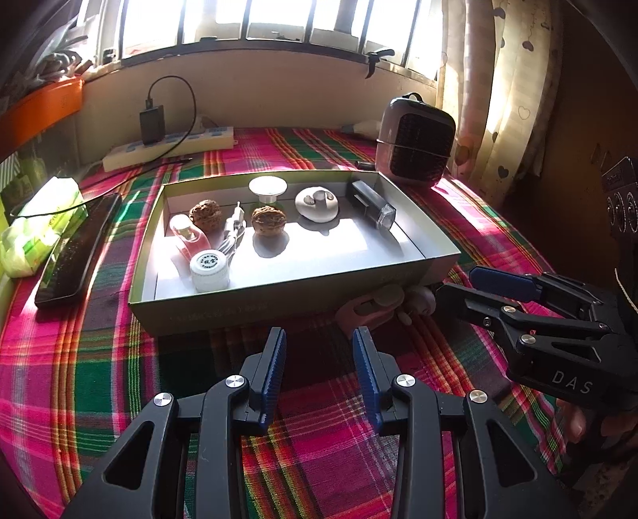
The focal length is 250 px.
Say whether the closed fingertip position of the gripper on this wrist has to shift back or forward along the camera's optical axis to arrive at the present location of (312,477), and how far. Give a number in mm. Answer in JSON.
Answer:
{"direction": "back", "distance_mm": 38}

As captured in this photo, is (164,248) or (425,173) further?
(425,173)

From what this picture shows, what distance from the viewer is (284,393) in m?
0.125

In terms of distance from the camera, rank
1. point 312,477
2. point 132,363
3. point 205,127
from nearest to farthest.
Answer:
point 312,477, point 132,363, point 205,127

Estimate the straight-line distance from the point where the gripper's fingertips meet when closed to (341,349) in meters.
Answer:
0.028

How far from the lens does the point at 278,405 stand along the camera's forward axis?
0.392 feet

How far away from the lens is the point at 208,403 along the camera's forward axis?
64 mm

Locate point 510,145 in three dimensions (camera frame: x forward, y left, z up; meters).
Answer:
(0.593, -0.688, 0.453)

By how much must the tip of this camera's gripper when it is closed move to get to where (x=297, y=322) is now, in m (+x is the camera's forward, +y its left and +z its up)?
(0.028, 0.014, 0.001)

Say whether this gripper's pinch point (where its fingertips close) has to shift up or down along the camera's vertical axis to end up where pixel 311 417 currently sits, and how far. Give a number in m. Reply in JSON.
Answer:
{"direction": "down", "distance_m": 0.045}

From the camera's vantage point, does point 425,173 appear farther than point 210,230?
Yes

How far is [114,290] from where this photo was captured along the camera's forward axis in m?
0.146

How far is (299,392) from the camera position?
12.7cm

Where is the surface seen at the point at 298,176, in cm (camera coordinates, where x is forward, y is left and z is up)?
(24.3, 2.1, 9.9)

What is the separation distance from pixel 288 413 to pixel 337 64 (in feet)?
2.076

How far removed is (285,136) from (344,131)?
0.144m

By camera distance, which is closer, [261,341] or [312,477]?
[312,477]

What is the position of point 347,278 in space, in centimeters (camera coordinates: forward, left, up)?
(14.8, -1.7, -0.5)

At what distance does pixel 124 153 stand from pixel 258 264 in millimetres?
366

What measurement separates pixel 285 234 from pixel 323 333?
3.93 inches

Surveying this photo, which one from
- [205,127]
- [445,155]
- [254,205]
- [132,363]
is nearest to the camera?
[132,363]

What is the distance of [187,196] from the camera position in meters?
0.209

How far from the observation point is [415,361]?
149 millimetres

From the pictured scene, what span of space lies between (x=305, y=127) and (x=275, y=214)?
436mm

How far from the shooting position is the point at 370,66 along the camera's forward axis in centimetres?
43.3

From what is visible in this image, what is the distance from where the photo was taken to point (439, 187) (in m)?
0.388

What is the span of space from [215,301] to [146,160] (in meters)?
0.367
